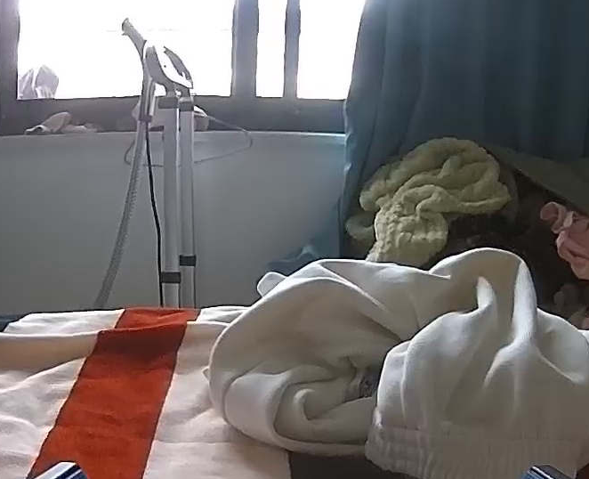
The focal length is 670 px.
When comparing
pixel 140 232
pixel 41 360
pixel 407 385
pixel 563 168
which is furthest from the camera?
pixel 140 232

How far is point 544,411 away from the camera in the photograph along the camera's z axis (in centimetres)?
47.2

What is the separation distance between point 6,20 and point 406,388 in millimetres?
1922

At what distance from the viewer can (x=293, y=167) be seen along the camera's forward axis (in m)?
1.925

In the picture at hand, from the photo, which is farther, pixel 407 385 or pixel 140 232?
pixel 140 232

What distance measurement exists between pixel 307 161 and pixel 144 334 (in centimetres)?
128.5

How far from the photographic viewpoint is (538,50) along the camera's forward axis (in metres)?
1.783

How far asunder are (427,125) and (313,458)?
4.697 feet

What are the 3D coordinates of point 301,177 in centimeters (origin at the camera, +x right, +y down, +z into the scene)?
(1.9, -18.1, 192.6)

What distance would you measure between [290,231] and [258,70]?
537mm

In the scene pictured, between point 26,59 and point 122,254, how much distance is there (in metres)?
0.742

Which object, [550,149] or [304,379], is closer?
[304,379]

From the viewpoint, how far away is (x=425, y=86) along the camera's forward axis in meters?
1.781

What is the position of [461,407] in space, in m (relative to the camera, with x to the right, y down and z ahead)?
(0.127, 0.126, 0.480)

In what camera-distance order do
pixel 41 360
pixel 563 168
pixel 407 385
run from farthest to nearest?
pixel 563 168 > pixel 41 360 > pixel 407 385

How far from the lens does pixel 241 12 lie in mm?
2015

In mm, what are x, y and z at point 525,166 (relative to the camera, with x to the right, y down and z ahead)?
(599, -200, 1648)

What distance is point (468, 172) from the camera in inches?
64.54

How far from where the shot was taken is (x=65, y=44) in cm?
202.6

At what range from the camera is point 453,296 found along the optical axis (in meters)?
0.621

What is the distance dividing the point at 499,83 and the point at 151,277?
1.175 m

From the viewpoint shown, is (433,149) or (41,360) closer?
(41,360)

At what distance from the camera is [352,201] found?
1.895 meters
